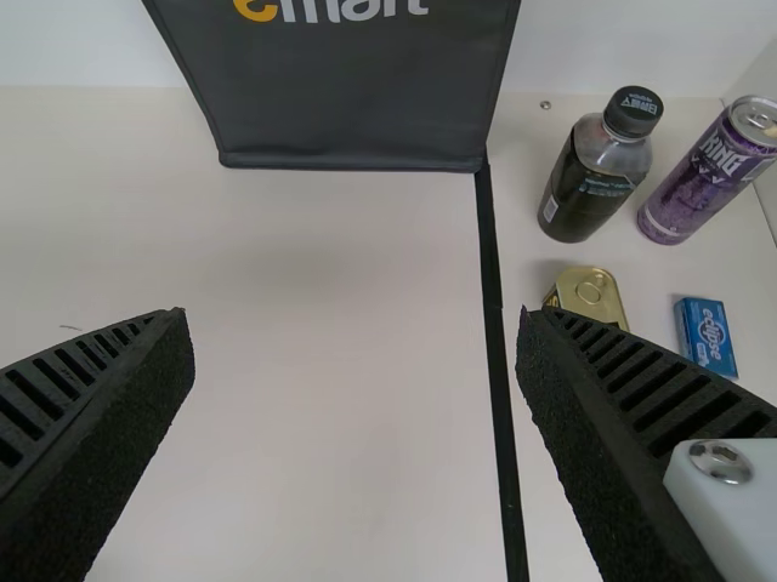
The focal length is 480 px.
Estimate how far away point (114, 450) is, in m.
0.078
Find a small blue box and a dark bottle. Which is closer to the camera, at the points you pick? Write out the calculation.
Small blue box: at (705, 336), depth ≈ 44.2 cm
Dark bottle: at (596, 165), depth ≈ 39.9 cm
Depths: 39.9 < 44.2
Answer: dark bottle
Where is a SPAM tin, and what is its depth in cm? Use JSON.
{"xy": [589, 295], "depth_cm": 43.0}
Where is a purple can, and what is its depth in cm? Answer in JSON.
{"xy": [710, 170], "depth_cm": 40.4}
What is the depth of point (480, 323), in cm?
46.6
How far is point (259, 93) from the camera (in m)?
0.449
